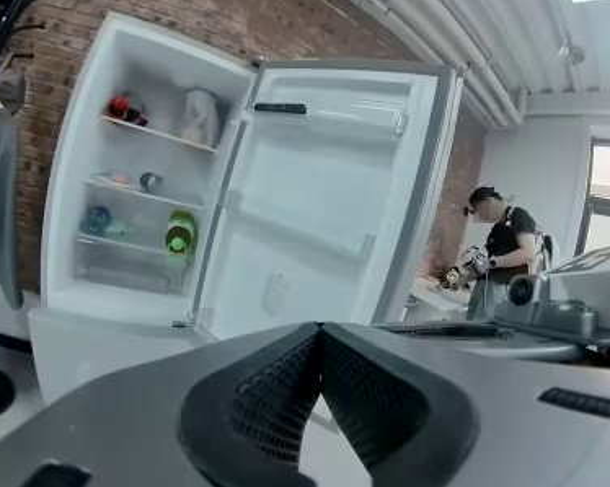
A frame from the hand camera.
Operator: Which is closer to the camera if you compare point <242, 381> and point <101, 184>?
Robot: point <242, 381>
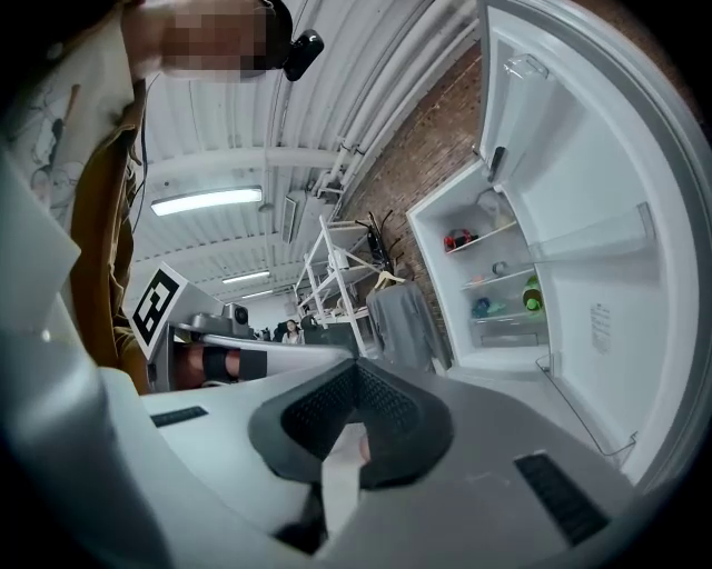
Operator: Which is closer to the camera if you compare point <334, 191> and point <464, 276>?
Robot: point <464, 276>
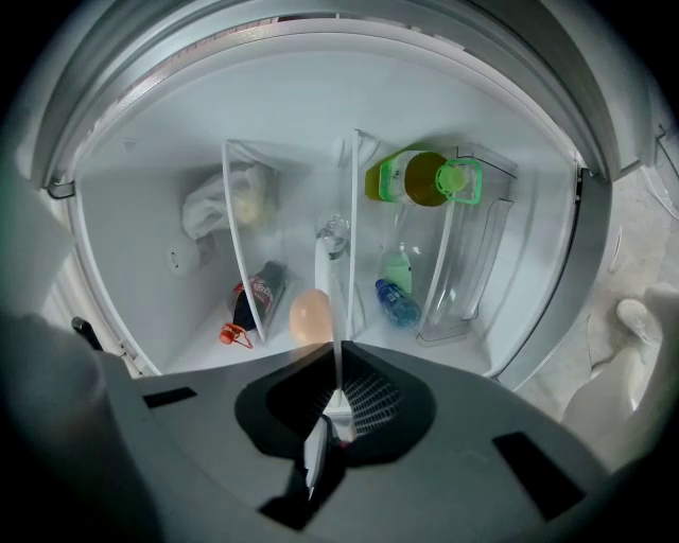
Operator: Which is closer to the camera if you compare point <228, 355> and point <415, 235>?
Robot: point <228, 355>
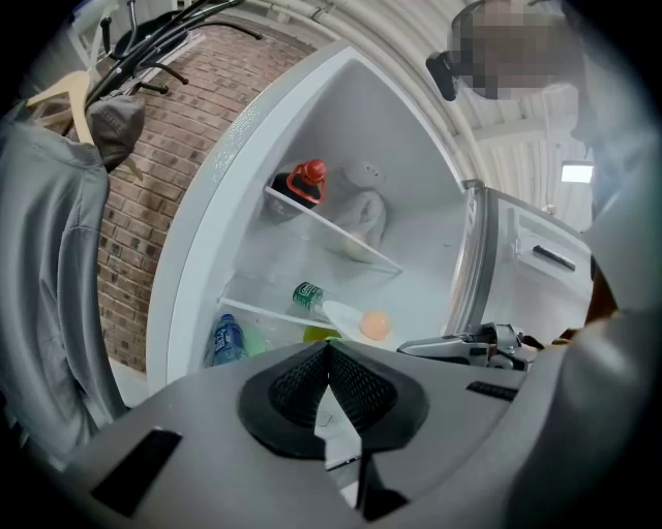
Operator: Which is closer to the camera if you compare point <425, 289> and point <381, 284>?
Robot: point <425, 289>
